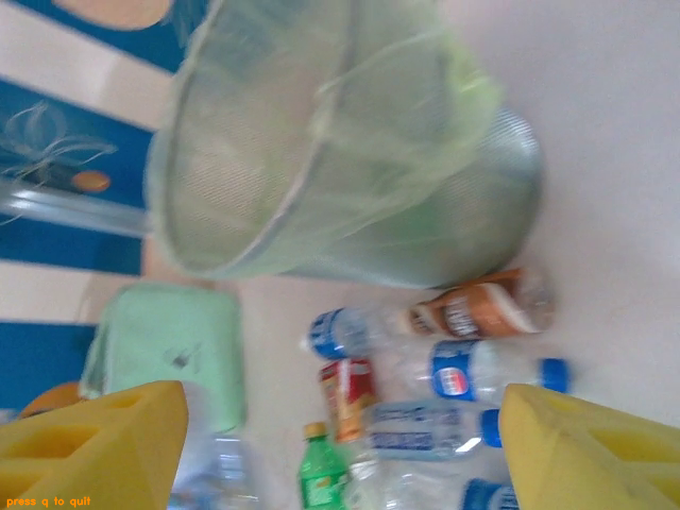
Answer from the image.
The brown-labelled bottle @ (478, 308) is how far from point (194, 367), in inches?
20.1 inches

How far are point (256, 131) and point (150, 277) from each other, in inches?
23.2 inches

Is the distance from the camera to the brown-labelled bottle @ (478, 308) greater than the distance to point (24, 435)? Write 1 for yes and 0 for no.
1

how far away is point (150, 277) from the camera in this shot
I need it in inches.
35.4 inches

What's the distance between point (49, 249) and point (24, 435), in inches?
34.5 inches

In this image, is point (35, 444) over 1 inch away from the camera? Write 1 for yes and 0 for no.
1

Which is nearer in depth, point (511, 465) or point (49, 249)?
Point (511, 465)

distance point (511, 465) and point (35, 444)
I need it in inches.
3.6 inches

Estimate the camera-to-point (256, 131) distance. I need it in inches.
17.3 inches

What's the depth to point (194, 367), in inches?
27.5 inches

